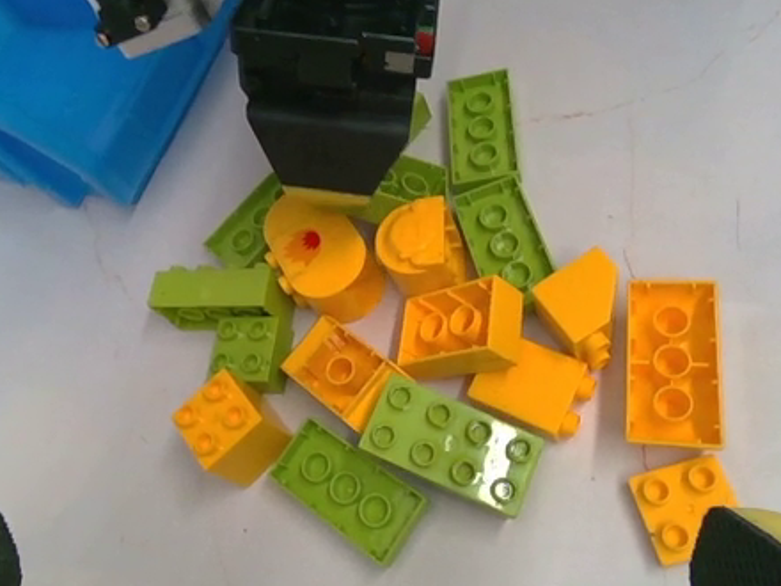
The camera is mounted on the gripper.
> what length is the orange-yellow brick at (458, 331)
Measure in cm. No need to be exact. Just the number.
5
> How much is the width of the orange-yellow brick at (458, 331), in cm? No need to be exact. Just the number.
4
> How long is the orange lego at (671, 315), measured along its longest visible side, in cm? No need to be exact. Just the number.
6
